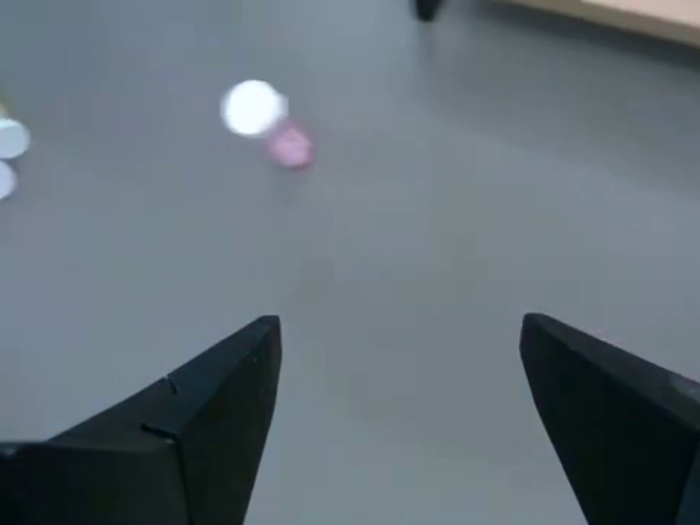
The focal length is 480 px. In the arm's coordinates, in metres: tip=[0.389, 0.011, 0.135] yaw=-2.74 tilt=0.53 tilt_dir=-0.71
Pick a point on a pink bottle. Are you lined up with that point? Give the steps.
Pink bottle: at (266, 120)
Going straight down, the gripper lands at: (461, 326)
Error right in the picture ≈ -0.085 m
Error up in the picture ≈ 0.098 m
Picture right, in the arm's axes = (cos(yaw), sin(yaw)) = (cos(-2.74), sin(-2.74)) = (-0.920, -0.391)
Picture up, in the arm's axes = (-sin(yaw), cos(yaw)) = (0.391, -0.920)
Move = error right × picture right + error up × picture up = -0.085 × (-0.920, -0.391) + 0.098 × (0.391, -0.920) = (0.117, -0.057) m
Target = tip + move = (0.389, 0.011) + (0.117, -0.057) = (0.506, -0.046) m
Length of the move = √(0.117² + (-0.057)²) = 0.130 m
Lined up (within 0.02 m)? 0.130 ≥ 0.02, so no
